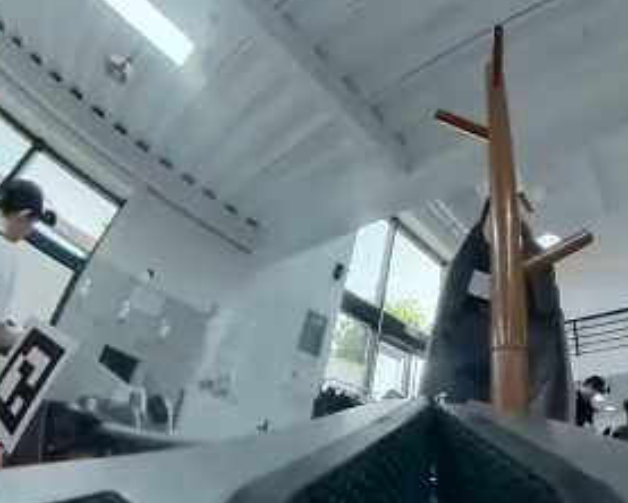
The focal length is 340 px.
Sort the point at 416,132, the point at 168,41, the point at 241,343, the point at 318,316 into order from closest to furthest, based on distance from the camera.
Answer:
the point at 168,41
the point at 416,132
the point at 241,343
the point at 318,316

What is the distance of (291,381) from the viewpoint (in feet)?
11.690

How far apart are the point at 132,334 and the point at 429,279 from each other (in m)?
3.933

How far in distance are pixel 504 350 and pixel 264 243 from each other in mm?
3312

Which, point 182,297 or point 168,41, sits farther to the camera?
point 182,297

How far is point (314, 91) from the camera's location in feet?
5.740

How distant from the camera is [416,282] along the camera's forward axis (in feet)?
16.071

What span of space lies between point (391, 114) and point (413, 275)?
11.025 ft

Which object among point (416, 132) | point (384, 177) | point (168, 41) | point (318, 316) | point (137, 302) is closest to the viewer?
point (168, 41)

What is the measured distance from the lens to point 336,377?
3989mm

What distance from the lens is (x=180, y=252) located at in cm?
317.0

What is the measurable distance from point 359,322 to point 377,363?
604 mm

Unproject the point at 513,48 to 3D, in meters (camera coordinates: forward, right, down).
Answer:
(1.297, 0.911, -1.008)

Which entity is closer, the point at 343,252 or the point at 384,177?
the point at 384,177

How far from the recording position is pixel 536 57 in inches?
50.50

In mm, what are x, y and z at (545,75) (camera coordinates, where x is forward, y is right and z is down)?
(1334, 1129, -916)

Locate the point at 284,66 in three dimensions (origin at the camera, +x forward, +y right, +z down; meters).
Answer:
(1.680, -0.195, -0.934)

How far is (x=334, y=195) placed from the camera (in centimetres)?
265.7

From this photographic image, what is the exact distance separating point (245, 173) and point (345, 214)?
35.98 inches

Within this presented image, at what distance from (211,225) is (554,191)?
413.9cm

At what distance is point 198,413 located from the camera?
9.692 ft

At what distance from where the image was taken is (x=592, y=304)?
4.274 metres

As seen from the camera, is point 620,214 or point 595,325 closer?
point 620,214
